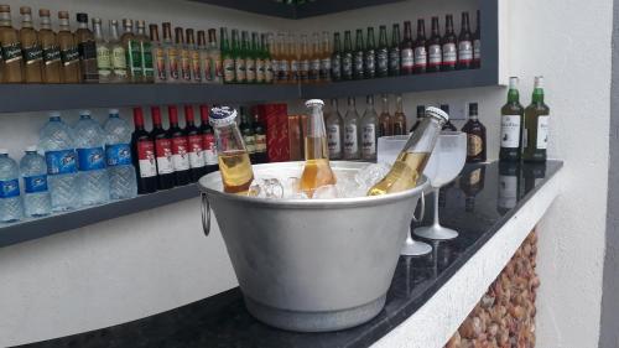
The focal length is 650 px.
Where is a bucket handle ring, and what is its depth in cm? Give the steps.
Location: (206, 214)
Edges: (204, 193), (207, 235)
Size in the image = √((207 - 204)² + (235 - 193)²) = 42 px
Actual size ≈ 5.9 cm
Distance from the camera = focal length · actual size / size in the image = 650 · 5.9 / 42 = 91.3 cm
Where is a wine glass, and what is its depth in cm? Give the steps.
Location: (443, 176)
Edges: (433, 239), (452, 131)
Size in the image = √((452 - 433)² + (239 - 131)²) = 110 px
Actual size ≈ 20.4 cm
Distance from the camera = focal length · actual size / size in the image = 650 · 20.4 / 110 = 120.5 cm
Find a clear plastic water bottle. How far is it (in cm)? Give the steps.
Location: (60, 162)
Edges: (53, 112), (67, 209)
Size in the image = √((67 - 53)² + (209 - 112)²) = 98 px
Actual size ≈ 27.8 cm
Distance from the camera = focal length · actual size / size in the image = 650 · 27.8 / 98 = 184.4 cm
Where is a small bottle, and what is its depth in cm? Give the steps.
Location: (35, 183)
Edges: (30, 146), (38, 216)
Size in the image = √((38 - 30)² + (216 - 146)²) = 70 px
Actual size ≈ 18.8 cm
Distance from the camera = focal length · actual size / size in the image = 650 · 18.8 / 70 = 174.6 cm
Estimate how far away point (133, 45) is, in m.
1.983
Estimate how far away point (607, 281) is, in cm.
220.7
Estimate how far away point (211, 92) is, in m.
2.190
